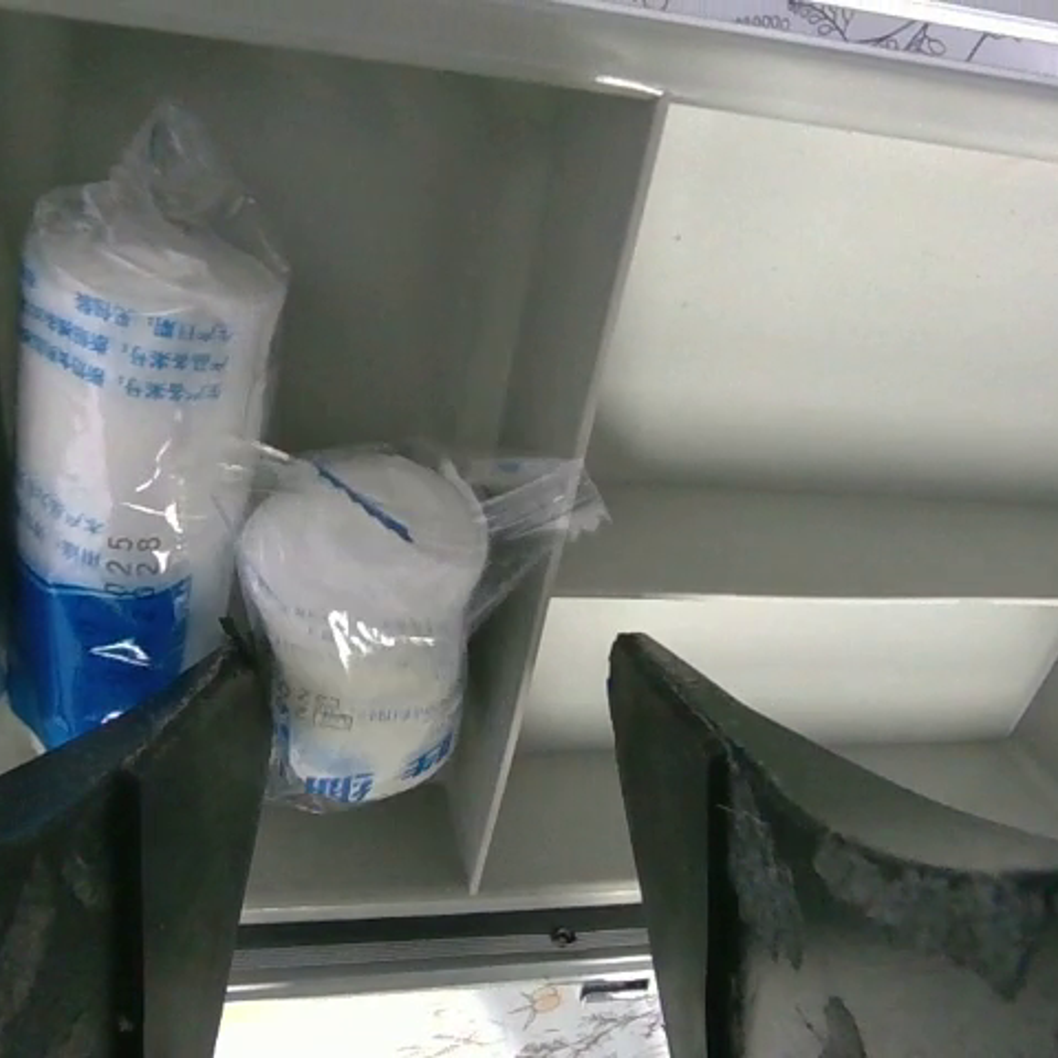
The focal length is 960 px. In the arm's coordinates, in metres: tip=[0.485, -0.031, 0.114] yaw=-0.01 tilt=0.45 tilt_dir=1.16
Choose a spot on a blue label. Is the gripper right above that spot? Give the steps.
Blue label: at (95, 640)
Going straight down, the gripper lands at: (440, 656)
Gap right in the image ≈ -0.048 m
Gap up in the image ≈ 0.015 m
Image right, in the arm's axes = (cos(yaw), sin(yaw)) = (cos(-0.01), sin(-0.01)) = (1.000, -0.010)
Image up, in the arm's axes = (-sin(yaw), cos(yaw)) = (0.010, 1.000)
Move = gap right × image right + gap up × image up = -0.048 × (1.000, -0.010) + 0.015 × (0.010, 1.000) = (-0.048, 0.015) m
Goal = tip + move = (0.485, -0.031) + (-0.048, 0.015) = (0.437, -0.016) m
Distance to move = √((-0.048)² + 0.015²) = 0.050 m
Lined up (within 0.02 m)? 0.050 ≥ 0.02, so no
